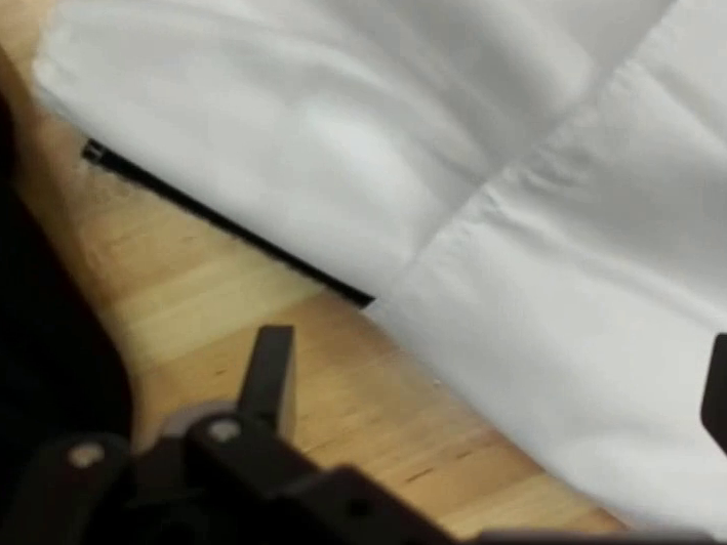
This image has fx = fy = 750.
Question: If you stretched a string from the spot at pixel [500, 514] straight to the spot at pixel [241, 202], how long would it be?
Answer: about 15.8 centimetres

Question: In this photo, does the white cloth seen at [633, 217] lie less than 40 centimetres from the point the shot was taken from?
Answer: yes

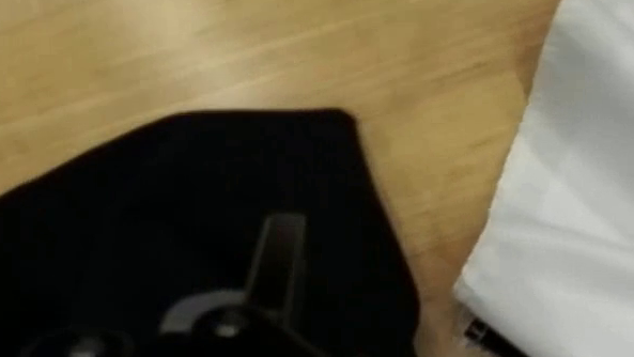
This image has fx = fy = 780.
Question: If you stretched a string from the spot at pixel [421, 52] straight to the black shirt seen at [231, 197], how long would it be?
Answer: about 8.6 centimetres

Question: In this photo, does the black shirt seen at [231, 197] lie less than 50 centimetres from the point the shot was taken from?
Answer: yes

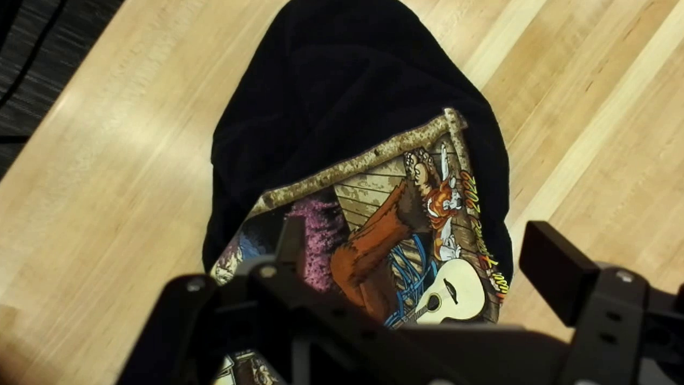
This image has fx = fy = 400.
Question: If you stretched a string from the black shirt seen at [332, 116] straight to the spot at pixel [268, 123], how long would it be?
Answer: about 5.8 centimetres

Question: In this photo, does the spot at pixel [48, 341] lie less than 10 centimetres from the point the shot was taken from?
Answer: no

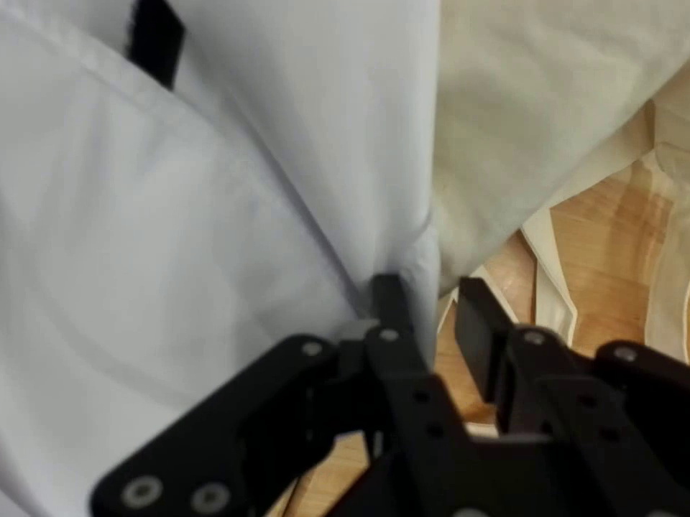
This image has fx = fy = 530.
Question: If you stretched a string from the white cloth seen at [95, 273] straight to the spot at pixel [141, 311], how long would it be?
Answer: about 2.2 centimetres

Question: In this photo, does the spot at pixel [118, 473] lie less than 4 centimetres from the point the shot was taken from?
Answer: no

